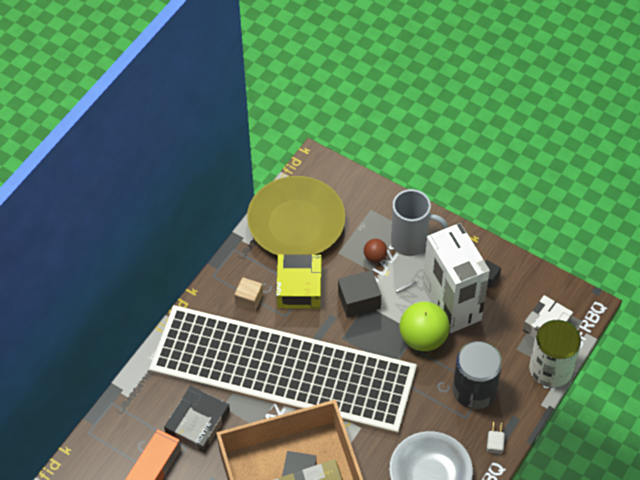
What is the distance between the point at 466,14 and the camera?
4.021 metres

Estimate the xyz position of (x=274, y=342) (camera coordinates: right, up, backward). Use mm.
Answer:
(-78, -175, -2651)

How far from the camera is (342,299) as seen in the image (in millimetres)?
2688

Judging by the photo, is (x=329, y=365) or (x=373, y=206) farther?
(x=373, y=206)

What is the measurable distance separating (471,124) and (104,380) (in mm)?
1279

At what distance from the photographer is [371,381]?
2611 millimetres

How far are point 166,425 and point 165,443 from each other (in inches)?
1.48

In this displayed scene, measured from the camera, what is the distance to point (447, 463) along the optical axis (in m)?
2.540

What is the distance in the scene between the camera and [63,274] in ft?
8.582

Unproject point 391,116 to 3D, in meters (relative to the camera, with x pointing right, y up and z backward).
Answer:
(0.177, 0.305, -3.846)

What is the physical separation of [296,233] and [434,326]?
0.335 m

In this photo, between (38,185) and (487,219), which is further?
(487,219)

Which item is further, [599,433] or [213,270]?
[599,433]

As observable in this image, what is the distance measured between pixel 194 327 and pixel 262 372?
147mm

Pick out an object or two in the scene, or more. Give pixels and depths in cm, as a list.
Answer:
- keyboard (283, 368): 262.2 cm
- box (299, 281): 268.2 cm

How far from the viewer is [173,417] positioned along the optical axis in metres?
2.562

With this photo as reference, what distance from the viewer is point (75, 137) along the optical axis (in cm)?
242.5

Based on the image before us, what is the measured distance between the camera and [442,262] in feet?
8.398
